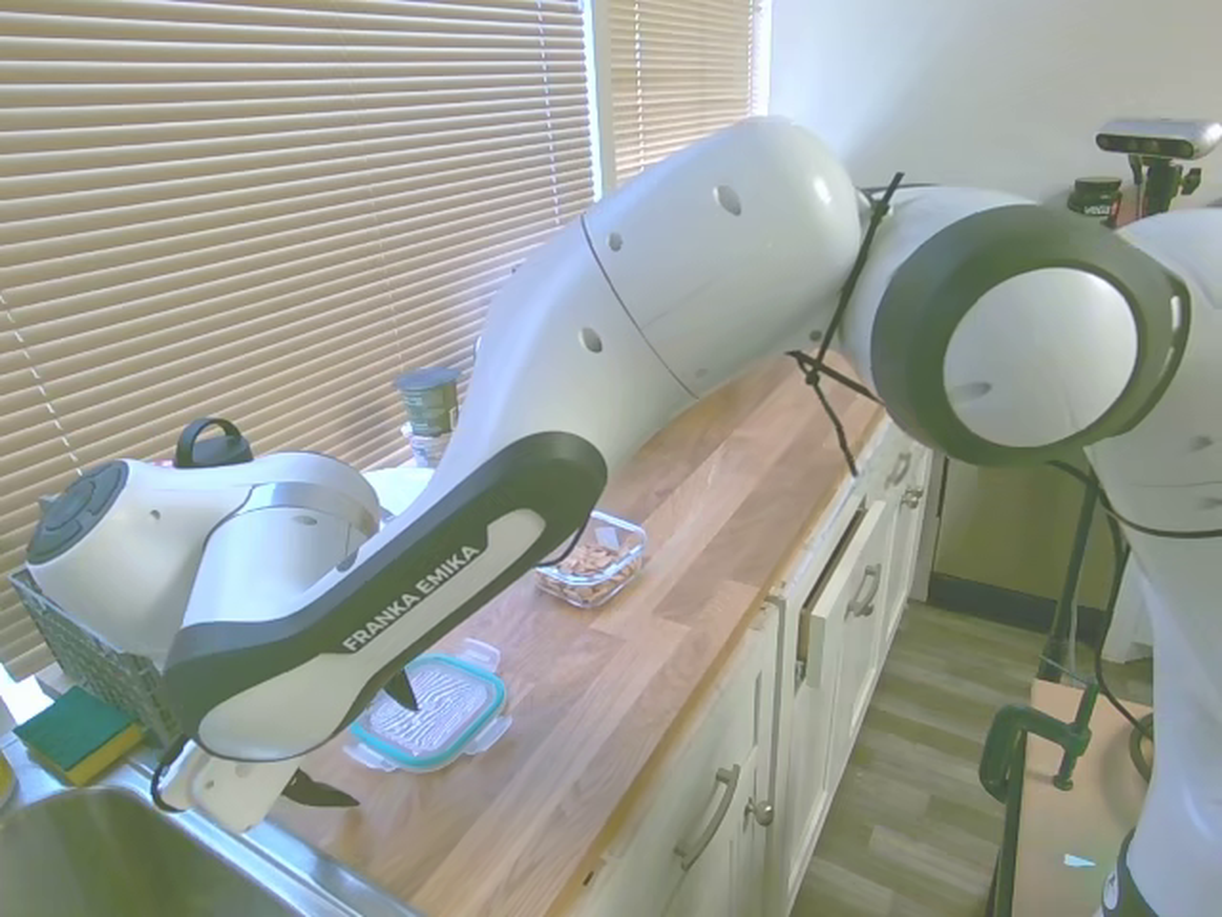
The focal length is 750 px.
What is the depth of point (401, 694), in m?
0.657
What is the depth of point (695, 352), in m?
0.334
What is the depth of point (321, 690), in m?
0.362
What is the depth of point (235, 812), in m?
0.517
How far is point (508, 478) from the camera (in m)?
0.325
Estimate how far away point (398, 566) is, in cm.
33.6
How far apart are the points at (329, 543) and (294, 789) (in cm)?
27.0
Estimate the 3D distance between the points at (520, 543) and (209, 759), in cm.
30.9
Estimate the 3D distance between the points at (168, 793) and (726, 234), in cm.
48.8
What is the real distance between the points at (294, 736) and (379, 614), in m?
0.086
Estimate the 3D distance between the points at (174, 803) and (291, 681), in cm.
22.8
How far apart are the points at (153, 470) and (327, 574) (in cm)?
12.2
